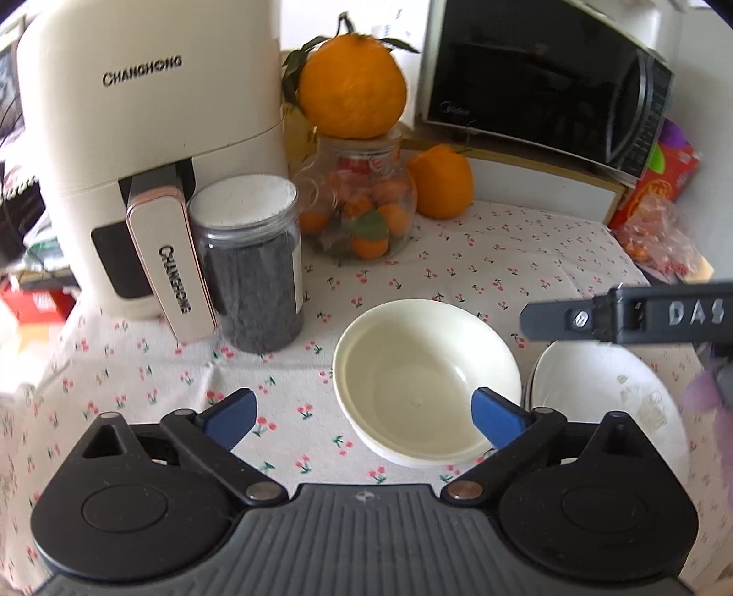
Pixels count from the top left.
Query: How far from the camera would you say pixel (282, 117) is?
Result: about 24.9 cm
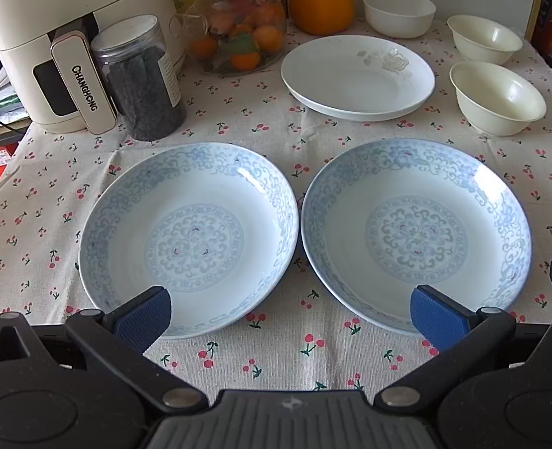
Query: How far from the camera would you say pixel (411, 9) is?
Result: about 47.1 cm
